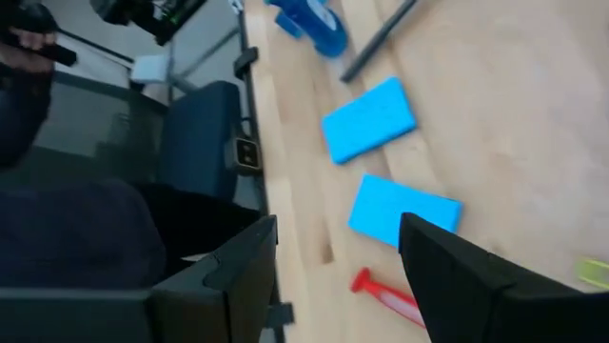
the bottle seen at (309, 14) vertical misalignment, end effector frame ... up: 0.10 m
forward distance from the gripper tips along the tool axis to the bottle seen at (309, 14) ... 0.31 m
